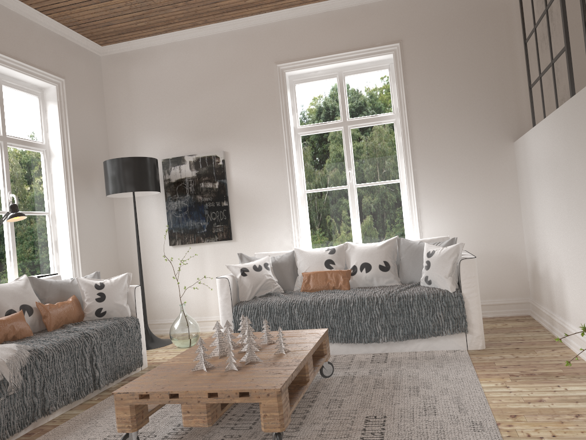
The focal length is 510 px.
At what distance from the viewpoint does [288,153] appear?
5.02 metres

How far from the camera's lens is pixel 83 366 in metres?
3.15

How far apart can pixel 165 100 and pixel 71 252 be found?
71.2 inches

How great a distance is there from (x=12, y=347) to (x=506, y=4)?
466 cm

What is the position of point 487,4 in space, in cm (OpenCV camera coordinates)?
(175, -194, 457)

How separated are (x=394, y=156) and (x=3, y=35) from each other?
141 inches

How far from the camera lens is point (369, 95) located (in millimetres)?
5024

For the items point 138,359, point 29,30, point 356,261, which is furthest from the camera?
point 29,30

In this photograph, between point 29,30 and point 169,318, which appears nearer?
point 29,30

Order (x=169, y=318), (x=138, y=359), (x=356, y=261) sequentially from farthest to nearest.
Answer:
(x=169, y=318) > (x=356, y=261) > (x=138, y=359)

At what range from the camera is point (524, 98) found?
450 centimetres

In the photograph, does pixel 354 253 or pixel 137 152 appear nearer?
pixel 354 253

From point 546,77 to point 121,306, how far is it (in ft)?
11.7

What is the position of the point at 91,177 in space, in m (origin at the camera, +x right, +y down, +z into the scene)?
(-2.03, -0.43, 5.12)

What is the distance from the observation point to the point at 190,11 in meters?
4.79

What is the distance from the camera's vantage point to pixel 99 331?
3.40m

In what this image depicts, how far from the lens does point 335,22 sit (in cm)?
490

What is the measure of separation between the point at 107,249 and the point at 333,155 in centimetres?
252

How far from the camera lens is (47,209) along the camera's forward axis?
474cm

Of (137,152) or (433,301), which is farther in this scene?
(137,152)

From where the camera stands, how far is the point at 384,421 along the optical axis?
2.38 meters

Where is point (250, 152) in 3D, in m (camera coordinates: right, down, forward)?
(-0.42, -0.67, 5.09)

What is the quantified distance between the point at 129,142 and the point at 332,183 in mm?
2216
